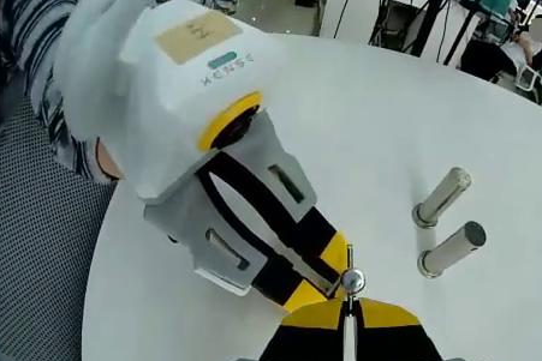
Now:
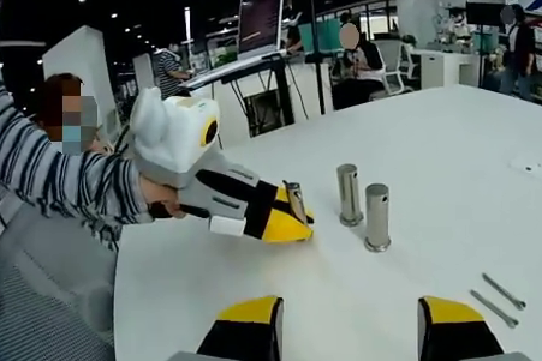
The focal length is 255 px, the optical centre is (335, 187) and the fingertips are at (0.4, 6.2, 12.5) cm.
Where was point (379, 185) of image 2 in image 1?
[479, 228]
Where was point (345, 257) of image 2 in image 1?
[393, 258]
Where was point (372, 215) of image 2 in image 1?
[450, 246]
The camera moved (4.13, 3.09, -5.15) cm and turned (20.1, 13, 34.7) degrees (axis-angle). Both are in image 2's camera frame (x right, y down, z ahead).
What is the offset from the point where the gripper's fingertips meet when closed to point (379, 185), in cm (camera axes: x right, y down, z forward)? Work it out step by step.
Match in image 1: (479, 228)
Lens distortion: too large to triangulate
Depth by eye ≈ 21.1 cm
Right of the camera = (x - centre x) × depth / focal length = (379 - 335) × 21.1 / 255 = 3.6 cm
Down from the camera = (y - centre y) × depth / focal length = (185 - 187) × 21.1 / 255 = -0.2 cm
From the fingertips = (right, down, depth) - fingertips = (3.6, -0.2, 21.1) - (0.4, 6.2, 12.5) = (3.2, -6.4, 8.6) cm
Between the fingers? no
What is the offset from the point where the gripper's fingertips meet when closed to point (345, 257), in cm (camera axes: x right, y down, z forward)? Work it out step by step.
Match in image 1: (393, 258)
Lens distortion: small
With the camera's turn undone = (393, 258) rotated by (-20.1, -13, -34.7) degrees = (402, 321)
Shift in y = 321 - 257 = 64 px
Pixels from centre = 321 - 187 = 134 px
Depth = (focal length × move down - pixels from centre × move ahead) / shift = (255 × 3.09 - 134 × (-5.15)) / 64 = (787.95 - (-690.1)) / 64 = 1478.05 / 64 = 23.1 cm
Right of the camera ≈ 0.9 cm
Down from the camera ≈ 6.5 cm
From the fingertips = (right, down, depth) - fingertips = (0.9, 6.5, 23.1) - (0.4, 6.2, 12.5) = (0.5, 0.3, 10.6) cm
Between the fingers? no
